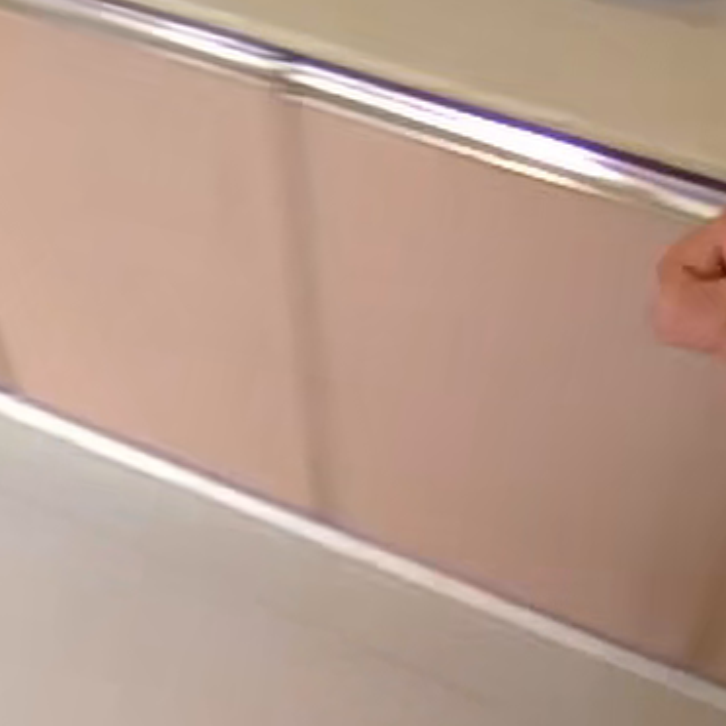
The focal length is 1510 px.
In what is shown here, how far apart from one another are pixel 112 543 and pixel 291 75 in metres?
0.874

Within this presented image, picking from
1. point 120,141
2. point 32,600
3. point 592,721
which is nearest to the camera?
point 120,141

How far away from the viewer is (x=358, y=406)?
1483mm

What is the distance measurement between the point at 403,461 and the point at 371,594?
223 mm

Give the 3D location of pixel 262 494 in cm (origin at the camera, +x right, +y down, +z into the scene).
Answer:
(-11.0, 14.3, 166.2)

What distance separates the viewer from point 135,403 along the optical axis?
162.6 cm

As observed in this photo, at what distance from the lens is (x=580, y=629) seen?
1559 millimetres

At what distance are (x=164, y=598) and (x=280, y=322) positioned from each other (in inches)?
18.50

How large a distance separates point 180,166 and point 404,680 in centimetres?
59.0

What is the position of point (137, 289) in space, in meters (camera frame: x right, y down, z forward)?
(-0.221, -0.072, 1.472)

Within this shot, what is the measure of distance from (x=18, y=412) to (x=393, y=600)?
50.1 cm

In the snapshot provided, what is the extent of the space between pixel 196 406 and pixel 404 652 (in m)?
0.333

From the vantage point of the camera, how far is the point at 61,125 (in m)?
1.299

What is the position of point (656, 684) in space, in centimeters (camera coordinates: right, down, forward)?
(29.5, 32.1, 155.6)

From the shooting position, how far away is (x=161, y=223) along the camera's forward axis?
1.376 meters

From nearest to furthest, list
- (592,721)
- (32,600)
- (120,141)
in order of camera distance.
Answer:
(120,141)
(592,721)
(32,600)

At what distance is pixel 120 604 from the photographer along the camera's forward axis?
69.58 inches

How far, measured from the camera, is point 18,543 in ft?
5.952

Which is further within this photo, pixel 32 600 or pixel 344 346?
pixel 32 600

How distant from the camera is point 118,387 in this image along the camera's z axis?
1618 millimetres

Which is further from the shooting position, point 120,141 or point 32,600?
point 32,600

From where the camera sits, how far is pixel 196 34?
41.35 inches
